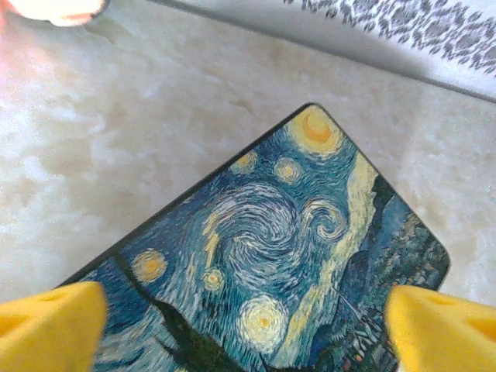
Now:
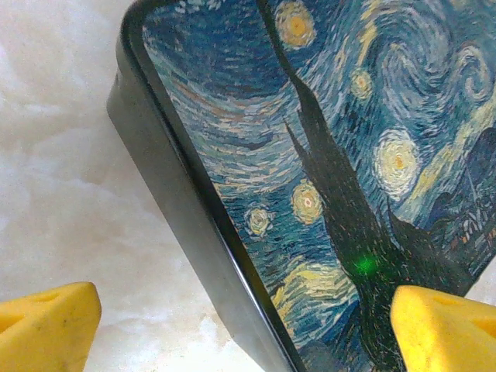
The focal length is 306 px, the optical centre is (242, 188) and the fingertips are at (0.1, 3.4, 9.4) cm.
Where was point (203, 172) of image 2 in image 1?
out of view
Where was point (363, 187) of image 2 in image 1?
[232, 355]
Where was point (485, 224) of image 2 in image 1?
[380, 335]
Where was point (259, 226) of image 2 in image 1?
out of view
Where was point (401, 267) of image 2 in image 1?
out of view
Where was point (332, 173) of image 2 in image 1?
[201, 355]
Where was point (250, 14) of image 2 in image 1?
[114, 275]
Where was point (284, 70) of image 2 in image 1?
[146, 299]
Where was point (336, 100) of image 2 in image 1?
[193, 300]
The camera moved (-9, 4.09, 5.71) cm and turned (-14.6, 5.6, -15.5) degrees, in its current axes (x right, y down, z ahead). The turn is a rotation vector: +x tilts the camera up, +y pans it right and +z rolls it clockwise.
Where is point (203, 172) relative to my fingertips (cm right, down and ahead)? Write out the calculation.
Match in image 1: out of view, so can't triangulate
Depth ≈ 9.2 cm
Right of the camera = (x − centre x) × depth ÷ focal length = (203 − 242) × 9.2 ÷ 306 = -1.2 cm
Down from the camera = (y − centre y) × depth ÷ focal length = (172 − 188) × 9.2 ÷ 306 = -0.5 cm
Offset = (right, down, depth) − fingertips = (-1.2, -0.5, 9.2) − (0.1, 3.4, 9.4) = (-1.3, -3.9, -0.2) cm
Between the fingers? no
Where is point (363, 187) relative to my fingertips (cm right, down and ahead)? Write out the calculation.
Match in image 1: (232, 355)
Lens distortion: small
Corrected for the turn = (232, 355) rotated by (14.6, -5.6, 15.5) degrees = (174, 255)
Disparity in x = 174 − 363 = -189 px
Pixels from centre = 174 − 242 = -68 px
Depth = (focal length × move right − pixels from centre × move ahead) ÷ disparity = (306 × (-9) − (-68) × 5.71) ÷ (-189) = (-2754 − (-388.28)) ÷ (-189) = -2365.72 ÷ (-189) = 12.5 cm
Right of the camera = (x − centre x) × depth ÷ focal length = (363 − 242) × 12.5 ÷ 306 = 4.9 cm
Down from the camera = (y − centre y) × depth ÷ focal length = (187 − 188) × 12.5 ÷ 306 = 0.0 cm
Offset = (right, down, depth) − fingertips = (4.9, 0.0, 12.5) − (0.1, 3.4, 9.4) = (4.8, -3.4, 3.1) cm
Between the fingers? no
